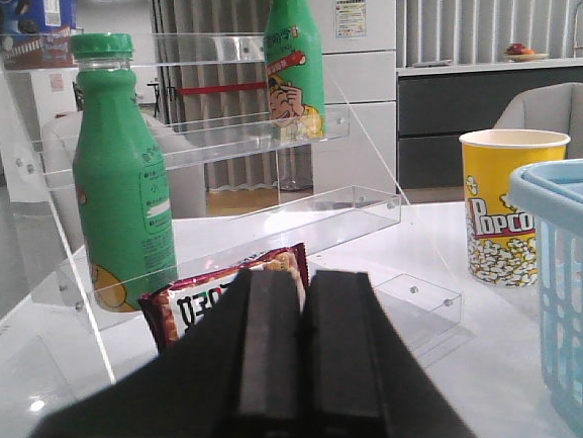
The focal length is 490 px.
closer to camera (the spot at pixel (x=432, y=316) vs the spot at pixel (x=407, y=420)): spot at pixel (x=407, y=420)
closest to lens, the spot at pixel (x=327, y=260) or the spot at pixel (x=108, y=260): spot at pixel (x=108, y=260)
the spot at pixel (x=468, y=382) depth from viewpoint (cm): 44.0
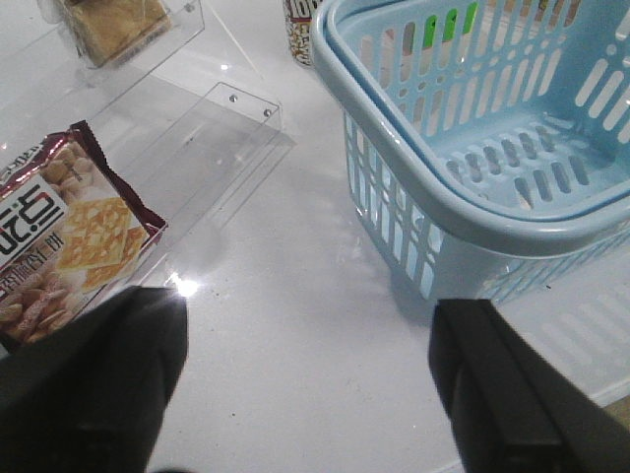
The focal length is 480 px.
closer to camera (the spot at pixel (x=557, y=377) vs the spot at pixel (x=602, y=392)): spot at pixel (x=557, y=377)
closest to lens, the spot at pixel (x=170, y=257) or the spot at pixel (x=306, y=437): spot at pixel (x=306, y=437)
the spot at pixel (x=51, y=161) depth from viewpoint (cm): 33.2
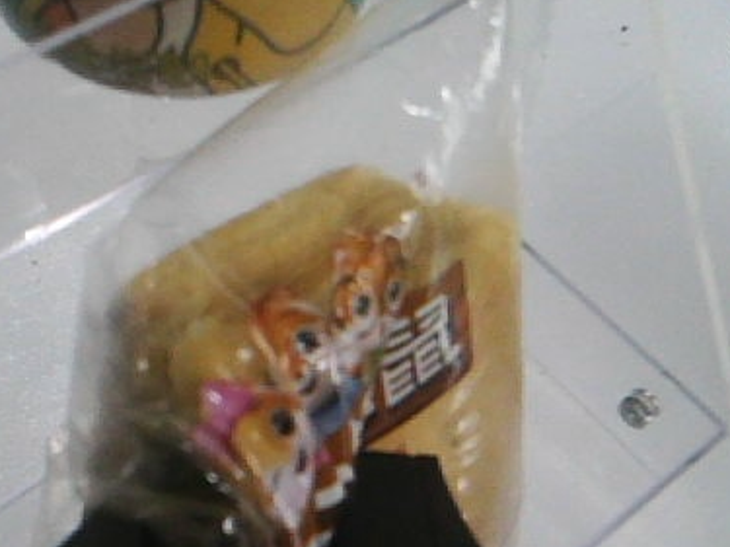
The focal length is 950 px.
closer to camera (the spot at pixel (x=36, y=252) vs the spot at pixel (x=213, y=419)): spot at pixel (x=213, y=419)
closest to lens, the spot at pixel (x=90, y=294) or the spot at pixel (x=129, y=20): spot at pixel (x=129, y=20)
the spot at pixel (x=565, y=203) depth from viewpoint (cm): 41.0
